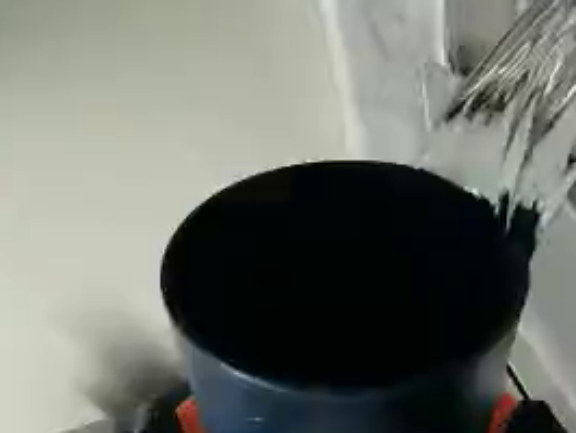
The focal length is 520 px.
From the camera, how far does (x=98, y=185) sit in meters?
0.519

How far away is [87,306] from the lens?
23.71 inches

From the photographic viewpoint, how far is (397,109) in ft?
1.628

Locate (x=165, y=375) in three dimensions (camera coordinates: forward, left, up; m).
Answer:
(0.697, 0.165, -0.216)

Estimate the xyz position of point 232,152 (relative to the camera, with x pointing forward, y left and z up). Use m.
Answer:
(0.525, 0.052, 0.060)

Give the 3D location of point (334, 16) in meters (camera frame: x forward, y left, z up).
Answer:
(0.444, -0.040, 0.160)

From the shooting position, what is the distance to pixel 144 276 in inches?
23.31

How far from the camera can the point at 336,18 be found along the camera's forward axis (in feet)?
1.460

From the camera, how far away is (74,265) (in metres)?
0.566

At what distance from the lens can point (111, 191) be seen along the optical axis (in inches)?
20.69

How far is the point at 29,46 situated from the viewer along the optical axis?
441 mm

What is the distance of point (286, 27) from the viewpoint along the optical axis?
46.7cm
